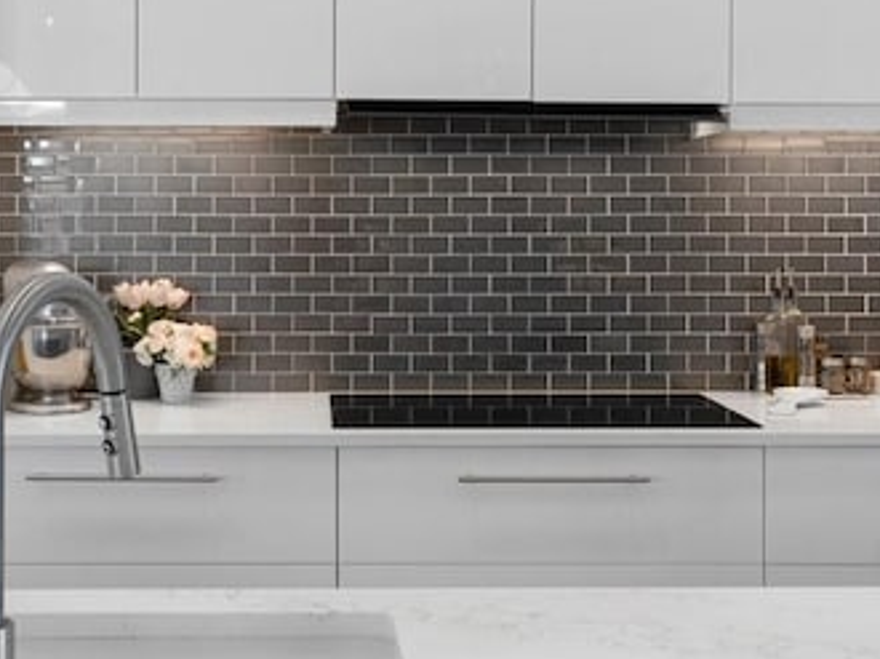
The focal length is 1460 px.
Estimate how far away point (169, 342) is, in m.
3.32
